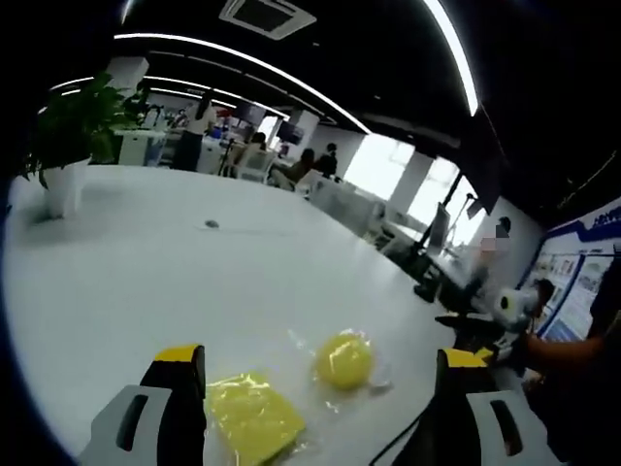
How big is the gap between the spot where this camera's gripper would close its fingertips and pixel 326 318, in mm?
249

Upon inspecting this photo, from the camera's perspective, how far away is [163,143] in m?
1.88

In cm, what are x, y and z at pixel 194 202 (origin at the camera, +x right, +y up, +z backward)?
(-39.0, 15.7, -53.4)

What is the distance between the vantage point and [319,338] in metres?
0.31

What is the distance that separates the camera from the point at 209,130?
2.03 meters

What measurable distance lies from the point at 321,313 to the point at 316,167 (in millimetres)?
3450

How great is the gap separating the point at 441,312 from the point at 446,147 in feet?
14.42

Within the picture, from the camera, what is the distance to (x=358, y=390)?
24.2 centimetres

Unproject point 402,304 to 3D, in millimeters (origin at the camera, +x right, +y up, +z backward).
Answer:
(234, -147, -551)

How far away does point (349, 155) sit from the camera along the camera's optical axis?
17.639 feet

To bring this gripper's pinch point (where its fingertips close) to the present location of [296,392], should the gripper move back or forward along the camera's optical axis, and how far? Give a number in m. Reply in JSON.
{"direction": "forward", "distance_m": 0.084}

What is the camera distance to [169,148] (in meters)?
1.93

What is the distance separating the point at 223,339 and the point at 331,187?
1119mm

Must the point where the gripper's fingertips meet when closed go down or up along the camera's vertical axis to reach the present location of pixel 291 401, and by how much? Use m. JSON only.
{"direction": "down", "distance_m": 0.123}

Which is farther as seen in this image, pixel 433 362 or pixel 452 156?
pixel 452 156

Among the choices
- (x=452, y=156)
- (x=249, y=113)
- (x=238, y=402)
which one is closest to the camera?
(x=238, y=402)

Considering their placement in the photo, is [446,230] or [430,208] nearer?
[446,230]

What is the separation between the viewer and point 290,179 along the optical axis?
10.417 feet

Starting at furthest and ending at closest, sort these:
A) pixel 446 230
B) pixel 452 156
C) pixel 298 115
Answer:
1. pixel 298 115
2. pixel 452 156
3. pixel 446 230

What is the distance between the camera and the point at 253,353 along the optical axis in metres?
0.23

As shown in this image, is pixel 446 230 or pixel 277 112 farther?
pixel 277 112

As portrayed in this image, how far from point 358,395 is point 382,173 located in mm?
5385

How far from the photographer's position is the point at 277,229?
62.8 cm

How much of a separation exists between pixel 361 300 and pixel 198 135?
265.5 cm

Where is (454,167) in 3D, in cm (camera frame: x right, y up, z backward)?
(309.1, 199.0, -372.1)

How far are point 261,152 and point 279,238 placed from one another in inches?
96.78

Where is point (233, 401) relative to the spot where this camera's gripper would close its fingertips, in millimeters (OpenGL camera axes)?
(-74, -79, -10)
